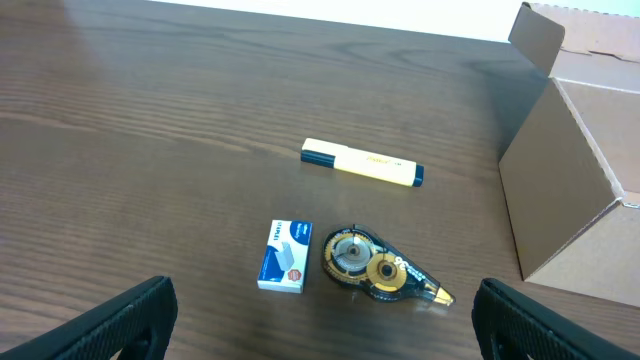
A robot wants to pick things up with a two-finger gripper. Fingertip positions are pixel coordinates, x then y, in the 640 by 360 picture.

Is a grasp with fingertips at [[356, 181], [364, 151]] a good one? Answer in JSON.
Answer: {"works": true}

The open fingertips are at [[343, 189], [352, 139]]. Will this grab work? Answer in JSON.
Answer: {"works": true}

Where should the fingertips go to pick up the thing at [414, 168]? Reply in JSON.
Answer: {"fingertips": [[355, 188], [369, 147]]}

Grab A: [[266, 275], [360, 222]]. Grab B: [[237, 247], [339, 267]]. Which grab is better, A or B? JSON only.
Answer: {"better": "B", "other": "finger_hits_object"}

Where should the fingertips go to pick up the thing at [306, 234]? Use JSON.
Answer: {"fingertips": [[252, 254], [322, 263]]}

